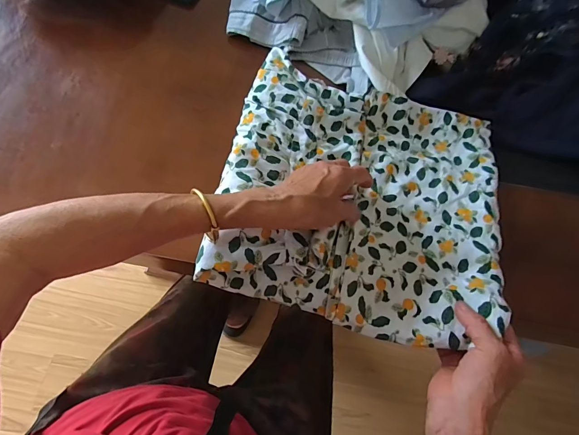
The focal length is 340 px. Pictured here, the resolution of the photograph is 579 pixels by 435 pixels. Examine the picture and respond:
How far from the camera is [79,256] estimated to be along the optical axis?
0.240 metres

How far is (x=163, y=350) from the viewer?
1.629ft

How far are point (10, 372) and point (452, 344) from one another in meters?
1.092

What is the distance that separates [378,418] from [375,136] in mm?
801

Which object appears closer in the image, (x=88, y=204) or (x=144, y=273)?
(x=88, y=204)

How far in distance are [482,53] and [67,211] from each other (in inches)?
23.14

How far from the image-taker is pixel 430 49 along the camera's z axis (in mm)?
528

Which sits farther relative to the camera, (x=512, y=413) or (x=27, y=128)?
(x=512, y=413)

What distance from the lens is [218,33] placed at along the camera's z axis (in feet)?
1.783

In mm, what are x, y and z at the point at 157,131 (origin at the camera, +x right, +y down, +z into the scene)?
(-174, -113, 442)

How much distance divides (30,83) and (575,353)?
168.4cm

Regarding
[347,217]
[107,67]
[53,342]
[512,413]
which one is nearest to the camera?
[347,217]

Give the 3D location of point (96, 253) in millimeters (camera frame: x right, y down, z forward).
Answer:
(-146, 27, 251)

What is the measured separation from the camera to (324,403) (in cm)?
52.8

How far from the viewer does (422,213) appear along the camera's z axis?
0.434m

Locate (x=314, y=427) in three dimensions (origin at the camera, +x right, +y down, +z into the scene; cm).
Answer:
(3.5, 29.9, 49.1)

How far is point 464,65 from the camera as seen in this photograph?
550 mm

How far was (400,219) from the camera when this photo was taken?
42.6 centimetres

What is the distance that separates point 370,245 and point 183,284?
1.088ft

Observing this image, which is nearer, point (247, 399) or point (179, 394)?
point (179, 394)

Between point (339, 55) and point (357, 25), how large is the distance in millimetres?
47

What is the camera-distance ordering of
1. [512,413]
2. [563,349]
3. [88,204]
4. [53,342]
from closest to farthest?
[88,204]
[53,342]
[563,349]
[512,413]

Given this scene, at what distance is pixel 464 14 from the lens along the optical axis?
0.511 meters
